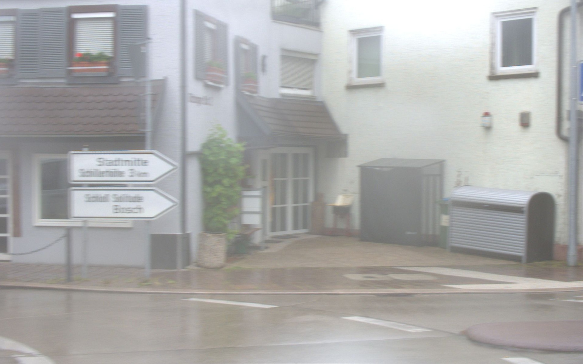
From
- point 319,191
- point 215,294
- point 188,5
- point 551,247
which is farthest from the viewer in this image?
point 319,191

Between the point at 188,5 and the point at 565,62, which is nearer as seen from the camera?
the point at 188,5

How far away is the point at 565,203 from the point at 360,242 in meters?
4.79

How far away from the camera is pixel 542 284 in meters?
16.6

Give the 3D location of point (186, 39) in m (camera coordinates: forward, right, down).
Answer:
(17.55, -1.73, -2.32)

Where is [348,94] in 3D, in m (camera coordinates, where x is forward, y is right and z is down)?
(25.08, 1.41, -2.01)

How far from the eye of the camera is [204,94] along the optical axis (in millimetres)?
18366

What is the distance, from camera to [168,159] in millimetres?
15981

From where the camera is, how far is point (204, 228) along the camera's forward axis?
18.5 metres

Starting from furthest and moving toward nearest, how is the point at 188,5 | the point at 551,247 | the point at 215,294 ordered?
the point at 551,247, the point at 188,5, the point at 215,294

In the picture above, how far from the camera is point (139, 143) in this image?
18.0 meters

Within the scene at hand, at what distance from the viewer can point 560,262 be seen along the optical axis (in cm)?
1984

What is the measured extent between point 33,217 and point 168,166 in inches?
88.1

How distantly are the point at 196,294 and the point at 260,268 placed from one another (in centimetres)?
212

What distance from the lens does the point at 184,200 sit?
15979 millimetres

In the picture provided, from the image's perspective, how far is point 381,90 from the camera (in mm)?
24229

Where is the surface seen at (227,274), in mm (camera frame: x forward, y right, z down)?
(17863, -1064, 1636)

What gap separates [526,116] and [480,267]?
3.77m

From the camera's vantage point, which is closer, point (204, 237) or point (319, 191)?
point (204, 237)

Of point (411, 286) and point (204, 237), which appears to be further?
point (204, 237)

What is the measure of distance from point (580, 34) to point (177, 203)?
9.06m

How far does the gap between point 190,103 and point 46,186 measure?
3003 mm

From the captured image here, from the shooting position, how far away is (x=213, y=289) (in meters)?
15.8
